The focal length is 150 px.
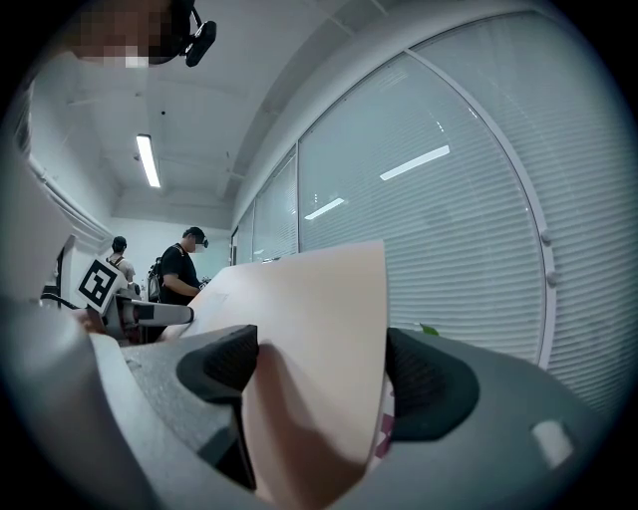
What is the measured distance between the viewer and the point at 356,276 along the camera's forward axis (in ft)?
0.34

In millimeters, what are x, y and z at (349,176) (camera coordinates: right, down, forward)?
(156, -394, 723)

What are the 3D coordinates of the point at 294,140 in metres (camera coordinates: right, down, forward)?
(-0.238, -1.086, 1.256)

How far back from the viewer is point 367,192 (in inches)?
24.95

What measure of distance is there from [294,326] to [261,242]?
168.0 centimetres

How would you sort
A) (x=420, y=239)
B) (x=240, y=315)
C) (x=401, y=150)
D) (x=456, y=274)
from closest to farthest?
1. (x=240, y=315)
2. (x=456, y=274)
3. (x=420, y=239)
4. (x=401, y=150)

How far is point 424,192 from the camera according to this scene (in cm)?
44.5

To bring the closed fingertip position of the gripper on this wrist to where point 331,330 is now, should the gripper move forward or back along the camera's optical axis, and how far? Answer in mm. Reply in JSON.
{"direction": "back", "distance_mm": 30}

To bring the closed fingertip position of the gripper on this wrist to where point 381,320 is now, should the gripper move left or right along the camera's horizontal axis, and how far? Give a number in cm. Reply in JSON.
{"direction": "right", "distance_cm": 4.1}

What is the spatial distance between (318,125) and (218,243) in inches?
146.58

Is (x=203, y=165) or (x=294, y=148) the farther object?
(x=203, y=165)

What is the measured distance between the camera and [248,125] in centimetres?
180.4

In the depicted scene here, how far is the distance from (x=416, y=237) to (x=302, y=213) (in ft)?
2.46

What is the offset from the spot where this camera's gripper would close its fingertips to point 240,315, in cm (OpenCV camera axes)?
(-5.8, -0.1, 0.6)

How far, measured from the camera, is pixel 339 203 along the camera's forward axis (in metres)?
0.76

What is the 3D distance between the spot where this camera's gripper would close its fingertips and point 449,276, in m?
0.49

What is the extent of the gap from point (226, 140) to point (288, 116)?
133.8 centimetres

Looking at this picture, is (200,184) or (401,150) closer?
(401,150)

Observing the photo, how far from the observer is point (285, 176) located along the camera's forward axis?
1.33 m

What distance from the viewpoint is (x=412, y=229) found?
1.571 feet

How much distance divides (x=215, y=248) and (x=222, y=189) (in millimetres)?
1528

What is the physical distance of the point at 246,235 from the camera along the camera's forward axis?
7.354 feet

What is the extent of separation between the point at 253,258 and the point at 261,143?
213.2cm

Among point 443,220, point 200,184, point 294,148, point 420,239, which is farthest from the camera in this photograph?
point 200,184

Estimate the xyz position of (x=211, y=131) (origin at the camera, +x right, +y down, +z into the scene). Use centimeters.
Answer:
(-181.1, -204.4, 180.6)

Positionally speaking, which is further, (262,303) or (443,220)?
(443,220)

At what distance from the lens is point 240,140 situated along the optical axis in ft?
6.78
